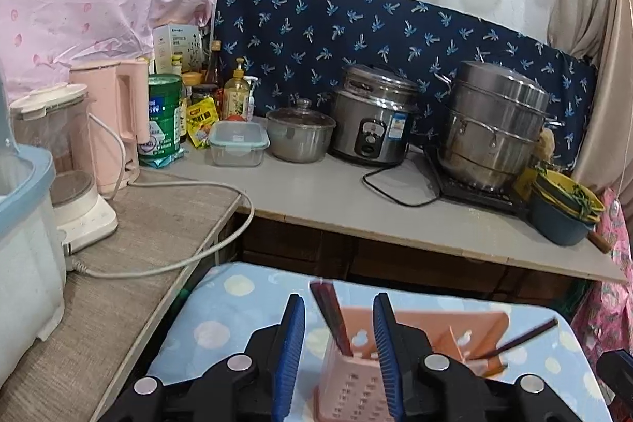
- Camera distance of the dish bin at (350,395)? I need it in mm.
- 260 mm
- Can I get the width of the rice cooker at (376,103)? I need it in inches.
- 8.8 in
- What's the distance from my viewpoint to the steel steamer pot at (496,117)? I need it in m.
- 0.687 m
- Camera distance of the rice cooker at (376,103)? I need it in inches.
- 31.2 in
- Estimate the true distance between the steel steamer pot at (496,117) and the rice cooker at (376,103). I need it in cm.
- 31.3 cm
